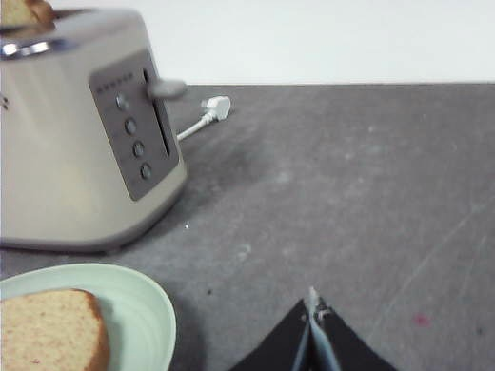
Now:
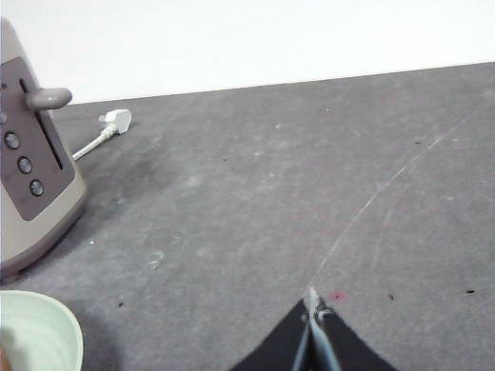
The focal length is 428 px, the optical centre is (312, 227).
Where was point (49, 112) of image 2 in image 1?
[164, 101]
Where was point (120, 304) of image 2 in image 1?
[209, 292]
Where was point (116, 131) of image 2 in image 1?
[215, 118]
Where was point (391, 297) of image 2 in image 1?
[480, 331]
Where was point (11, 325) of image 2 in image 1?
[111, 298]
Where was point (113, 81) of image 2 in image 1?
[216, 68]
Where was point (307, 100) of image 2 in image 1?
[403, 104]
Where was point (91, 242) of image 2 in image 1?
[186, 226]
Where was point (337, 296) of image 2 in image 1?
[420, 320]
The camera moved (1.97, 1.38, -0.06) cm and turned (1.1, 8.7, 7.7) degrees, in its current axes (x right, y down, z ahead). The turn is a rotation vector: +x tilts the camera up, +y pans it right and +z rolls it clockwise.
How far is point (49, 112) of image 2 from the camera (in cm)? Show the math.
Match in image 1: (164, 101)
Lens distortion: small
Without the rotation = (164, 101) rotated by (-1.1, -8.7, -7.7) degrees = (71, 128)
Disparity in x = 71 - 49 = 22 px
Pixels from centre = 71 - 312 = -241 px
Depth = (focal length × move right - pixels from centre × move ahead) / disparity = (428 × 1.97 - (-241) × (-0.06)) / 22 = (843.16 - 14.46) / 22 = 828.7 / 22 = 37.7 cm
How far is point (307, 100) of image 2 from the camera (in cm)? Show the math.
Match in image 1: (403, 104)
Lens distortion: small
Without the rotation = (403, 104) rotated by (-1.1, -8.7, -7.7) degrees = (320, 108)
Disparity in x = 320 - 307 = 13 px
Pixels from centre = 320 - 312 = 8 px
Depth = (focal length × move right - pixels from centre × move ahead) / disparity = (428 × 1.97 - 8 × (-0.06)) / 13 = (843.16 - (-0.48)) / 13 = 843.64 / 13 = 64.9 cm
